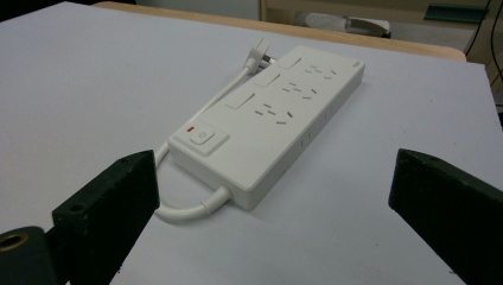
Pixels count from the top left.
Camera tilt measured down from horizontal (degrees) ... 44
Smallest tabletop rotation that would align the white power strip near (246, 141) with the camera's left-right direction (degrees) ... 52
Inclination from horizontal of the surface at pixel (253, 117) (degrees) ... 1
